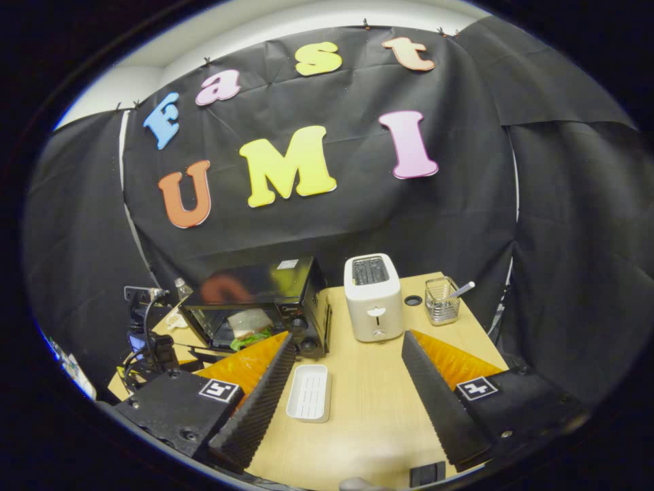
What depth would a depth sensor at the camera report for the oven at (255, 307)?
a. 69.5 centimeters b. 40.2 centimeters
b

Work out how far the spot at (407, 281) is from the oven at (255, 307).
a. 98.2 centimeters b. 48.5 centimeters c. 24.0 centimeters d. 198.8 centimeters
b

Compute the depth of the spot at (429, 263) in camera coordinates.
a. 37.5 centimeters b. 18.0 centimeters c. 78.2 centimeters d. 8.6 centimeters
c

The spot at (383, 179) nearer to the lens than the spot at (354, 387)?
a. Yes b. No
b

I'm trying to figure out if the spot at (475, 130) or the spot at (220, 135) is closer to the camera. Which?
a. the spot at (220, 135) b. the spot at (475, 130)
b

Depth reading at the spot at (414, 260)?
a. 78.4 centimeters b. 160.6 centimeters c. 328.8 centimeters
a

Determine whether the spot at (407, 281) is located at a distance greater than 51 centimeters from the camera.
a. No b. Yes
b

